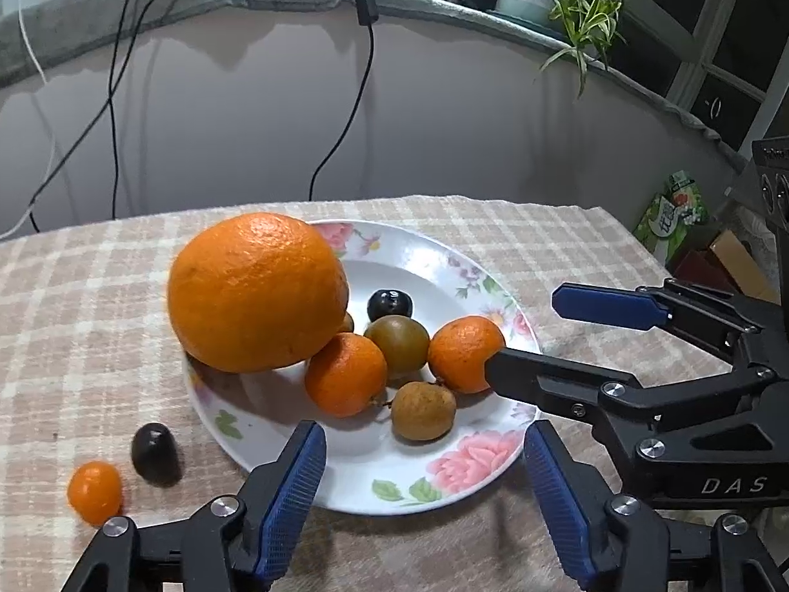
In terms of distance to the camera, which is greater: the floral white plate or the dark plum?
The dark plum.
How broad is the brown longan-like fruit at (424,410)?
~2.9 centimeters.
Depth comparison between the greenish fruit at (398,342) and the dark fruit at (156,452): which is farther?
The greenish fruit.
